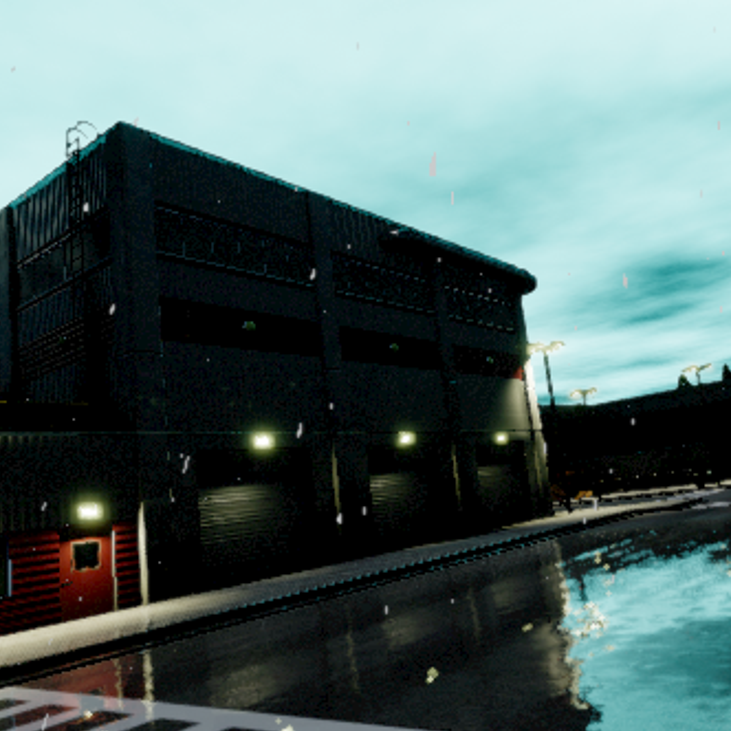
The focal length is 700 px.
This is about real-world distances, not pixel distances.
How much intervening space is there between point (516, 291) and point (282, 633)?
30794 millimetres

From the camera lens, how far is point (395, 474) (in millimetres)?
30615

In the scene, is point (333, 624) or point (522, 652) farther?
point (333, 624)

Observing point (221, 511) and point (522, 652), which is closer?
point (522, 652)

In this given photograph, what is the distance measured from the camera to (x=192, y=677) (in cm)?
1112

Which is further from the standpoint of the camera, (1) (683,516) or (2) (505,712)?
(1) (683,516)

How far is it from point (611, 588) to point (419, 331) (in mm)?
21217

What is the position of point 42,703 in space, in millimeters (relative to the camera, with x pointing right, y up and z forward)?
(-4615, -4956, 10903)

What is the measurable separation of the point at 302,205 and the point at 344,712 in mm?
24021

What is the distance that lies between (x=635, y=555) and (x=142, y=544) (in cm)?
1388

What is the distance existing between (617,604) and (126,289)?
56.6 feet

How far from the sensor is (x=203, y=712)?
29.2 feet

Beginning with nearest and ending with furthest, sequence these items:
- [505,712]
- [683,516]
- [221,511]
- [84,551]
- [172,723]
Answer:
[505,712] → [172,723] → [84,551] → [221,511] → [683,516]

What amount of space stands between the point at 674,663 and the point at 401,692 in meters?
3.19

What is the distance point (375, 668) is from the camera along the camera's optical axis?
32.1 feet

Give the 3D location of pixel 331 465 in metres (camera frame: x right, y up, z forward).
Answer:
(-1.14, -3.90, 27.49)

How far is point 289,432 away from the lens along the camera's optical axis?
26.0m

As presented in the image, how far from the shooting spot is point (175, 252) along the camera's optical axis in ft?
80.5

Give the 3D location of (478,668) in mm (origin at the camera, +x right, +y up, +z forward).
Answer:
(1495, -3884, 8858)

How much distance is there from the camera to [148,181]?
2399 cm

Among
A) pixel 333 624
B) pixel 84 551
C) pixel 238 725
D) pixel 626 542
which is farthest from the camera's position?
pixel 626 542

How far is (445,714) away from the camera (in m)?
7.20

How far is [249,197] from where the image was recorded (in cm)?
2741
